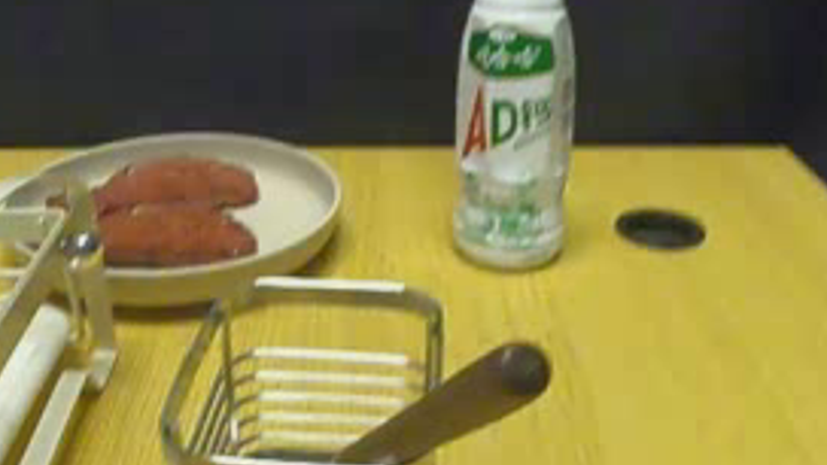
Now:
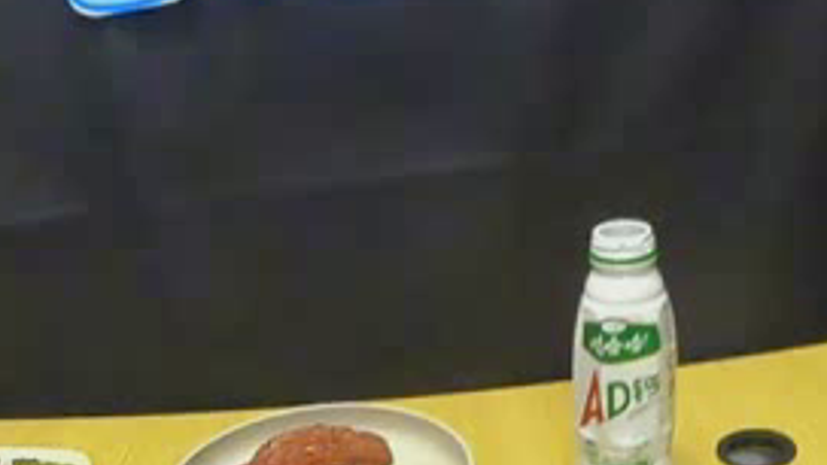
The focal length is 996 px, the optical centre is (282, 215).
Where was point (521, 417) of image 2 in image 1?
[405, 173]
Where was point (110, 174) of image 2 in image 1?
out of view
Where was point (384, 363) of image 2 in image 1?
[266, 112]
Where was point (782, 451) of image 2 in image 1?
[689, 234]
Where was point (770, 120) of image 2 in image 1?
out of view
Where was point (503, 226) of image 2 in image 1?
out of view
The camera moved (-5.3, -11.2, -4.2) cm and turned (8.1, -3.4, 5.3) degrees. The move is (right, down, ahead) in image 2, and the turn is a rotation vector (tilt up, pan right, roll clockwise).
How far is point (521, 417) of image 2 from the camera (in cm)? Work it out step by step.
Match in image 1: (405, 173)
Lens distortion: too large to triangulate
Estimated depth ≈ 71.4 cm
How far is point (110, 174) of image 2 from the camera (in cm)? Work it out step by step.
Match in image 1: out of view, so can't triangulate
Estimated depth ≈ 76.7 cm
